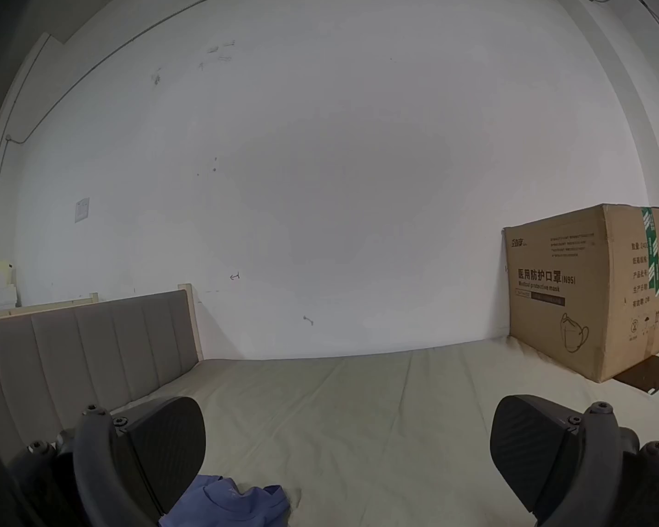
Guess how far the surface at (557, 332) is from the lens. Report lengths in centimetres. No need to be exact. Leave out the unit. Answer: 64
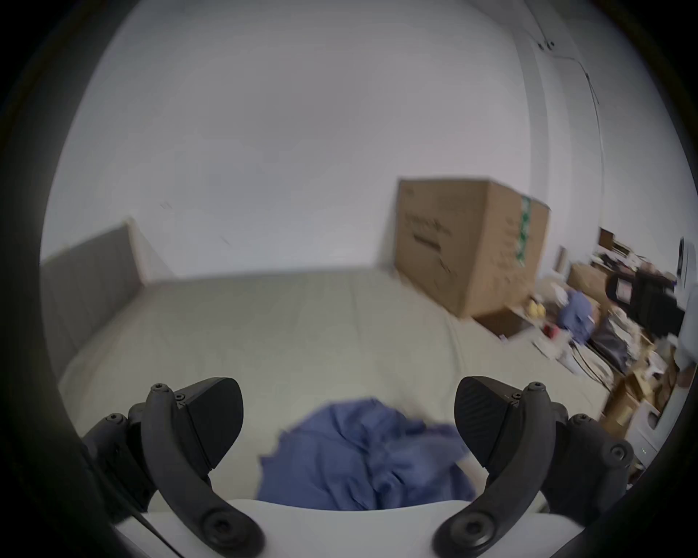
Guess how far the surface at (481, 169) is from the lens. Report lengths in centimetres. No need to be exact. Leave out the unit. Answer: 115
